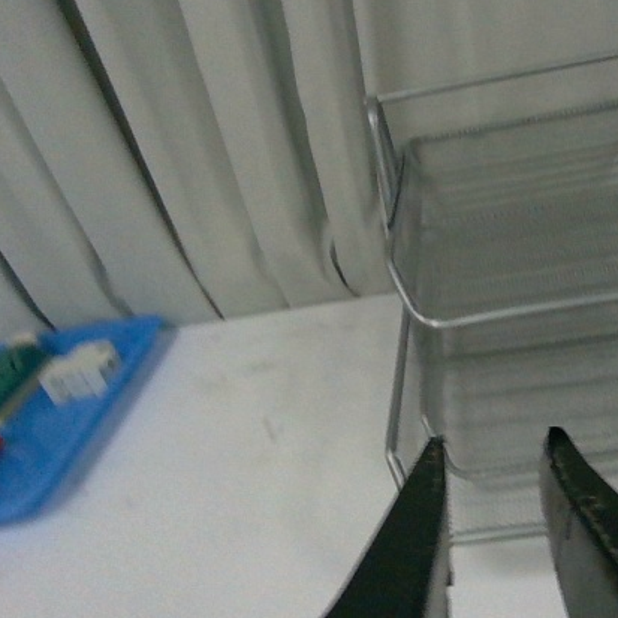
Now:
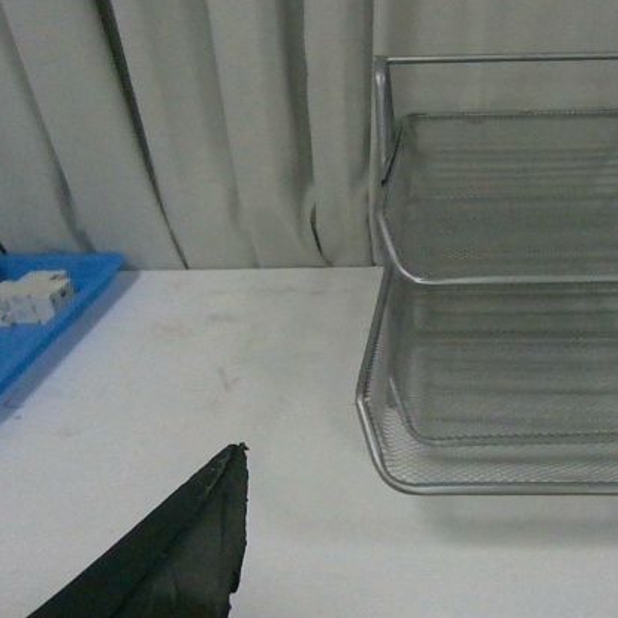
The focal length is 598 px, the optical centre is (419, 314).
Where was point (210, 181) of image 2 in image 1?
[230, 235]
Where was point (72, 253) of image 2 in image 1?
[114, 321]
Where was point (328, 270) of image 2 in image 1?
[355, 301]
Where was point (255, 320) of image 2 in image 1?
[292, 363]
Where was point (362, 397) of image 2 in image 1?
[392, 452]
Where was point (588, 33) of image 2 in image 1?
[578, 31]
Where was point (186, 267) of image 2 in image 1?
[220, 317]
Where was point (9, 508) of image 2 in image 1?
[87, 583]
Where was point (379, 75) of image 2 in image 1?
[372, 116]
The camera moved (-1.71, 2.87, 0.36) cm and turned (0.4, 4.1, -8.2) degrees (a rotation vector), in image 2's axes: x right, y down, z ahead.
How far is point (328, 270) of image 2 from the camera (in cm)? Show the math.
Same point in image 1: (355, 301)
Lens distortion: small
Corrected for the turn = (355, 301) rotated by (-0.4, -4.1, 8.2) degrees = (314, 293)
Parallax in y = 293 - 270 = 23 px
Pixels from centre = 293 - 314 = -21 px
Depth = (focal length * move down - pixels from centre * move ahead) / parallax = (598 * 2.87 - (-21) * 0.36) / 23 = (1716.26 - (-7.56)) / 23 = 1723.82 / 23 = 74.9 cm
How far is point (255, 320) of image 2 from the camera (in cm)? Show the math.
Same point in image 1: (292, 363)
Lens distortion: small
Corrected for the turn = (292, 363) rotated by (-0.4, -4.1, 8.2) degrees = (240, 346)
Parallax in y = 346 - 320 = 26 px
Pixels from centre = 346 - 314 = 32 px
Depth = (focal length * move down - pixels from centre * move ahead) / parallax = (598 * 2.87 - 32 * 0.36) / 26 = (1716.26 - 11.52) / 26 = 1704.74 / 26 = 65.6 cm
